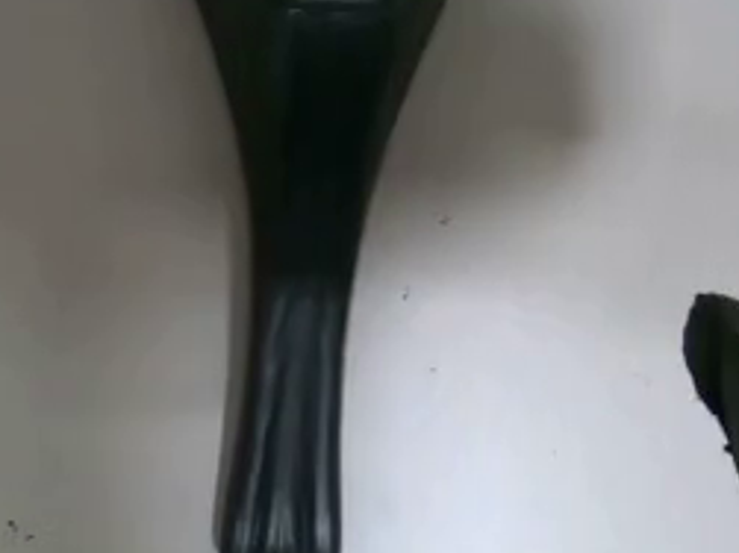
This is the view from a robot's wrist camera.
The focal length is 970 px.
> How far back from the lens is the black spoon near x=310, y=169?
About 15.5 centimetres.
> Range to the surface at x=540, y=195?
About 17.9 centimetres.
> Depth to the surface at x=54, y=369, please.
About 17.4 centimetres.
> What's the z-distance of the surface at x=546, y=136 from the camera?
About 17.7 centimetres.
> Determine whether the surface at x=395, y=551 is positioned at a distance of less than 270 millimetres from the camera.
Yep.
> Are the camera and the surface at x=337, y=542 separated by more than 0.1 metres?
Yep.
